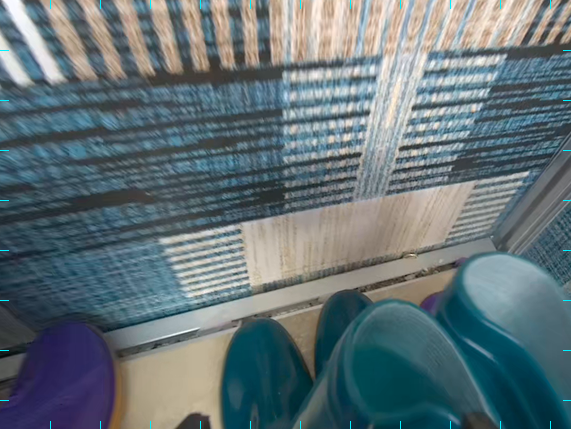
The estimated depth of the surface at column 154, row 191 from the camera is 11 in.
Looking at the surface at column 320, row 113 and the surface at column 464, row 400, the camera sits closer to the surface at column 464, row 400.
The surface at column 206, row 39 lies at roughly 9 in from the camera.
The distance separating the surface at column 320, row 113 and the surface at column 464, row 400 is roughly 8 in.
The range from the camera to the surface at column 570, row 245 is 15 in.
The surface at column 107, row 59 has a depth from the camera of 9 in.
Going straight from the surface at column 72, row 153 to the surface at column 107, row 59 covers 3 in.
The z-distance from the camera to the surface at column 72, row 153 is 10 in.
